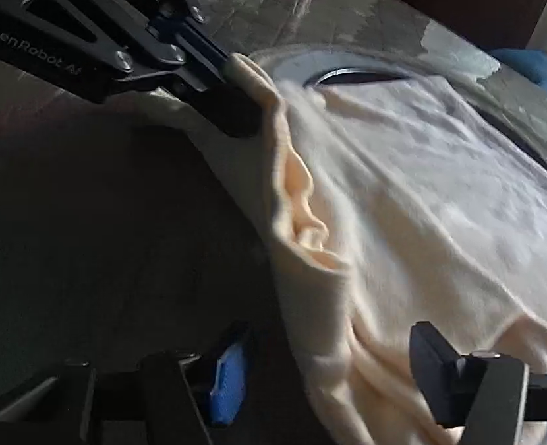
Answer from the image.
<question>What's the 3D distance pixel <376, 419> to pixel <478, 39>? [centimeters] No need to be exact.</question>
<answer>243 cm</answer>
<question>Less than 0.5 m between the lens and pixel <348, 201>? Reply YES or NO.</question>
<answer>YES</answer>
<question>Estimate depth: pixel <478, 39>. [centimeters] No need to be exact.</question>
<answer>215 cm</answer>
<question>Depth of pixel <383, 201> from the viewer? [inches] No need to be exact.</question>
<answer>10 in</answer>
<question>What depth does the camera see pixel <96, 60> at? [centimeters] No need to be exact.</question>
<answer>14 cm</answer>
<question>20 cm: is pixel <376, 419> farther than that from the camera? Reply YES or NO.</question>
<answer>NO</answer>
